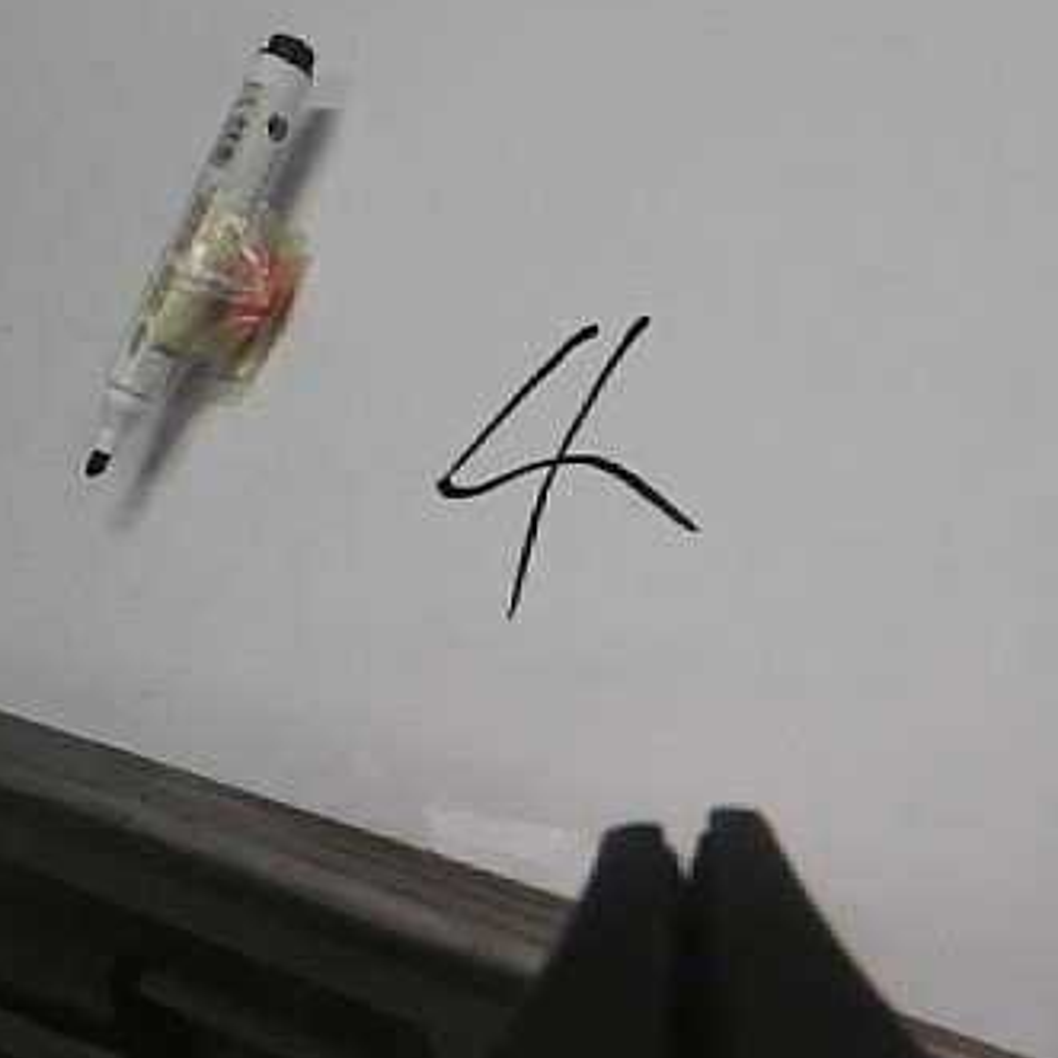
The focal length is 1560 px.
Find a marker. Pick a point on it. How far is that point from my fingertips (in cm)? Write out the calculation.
Where the fingertips would meet: pixel (699, 938), depth: about 11.7 cm
Marker: pixel (234, 180), depth: about 43.3 cm
Forward = object depth - fingertip depth = 43.3 - 11.7 = 31.6 cm
Right of the fingertips: about -12.6 cm
Down from the fingertips: about -12.4 cm
Distance = sqrt(forward^2 + right^2 + down^2) = sqrt(31.6^2 + (-12.6)^2 + (-12.4)^2) = 36.2 cm
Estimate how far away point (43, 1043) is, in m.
0.554
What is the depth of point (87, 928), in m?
0.470
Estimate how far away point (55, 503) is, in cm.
46.2
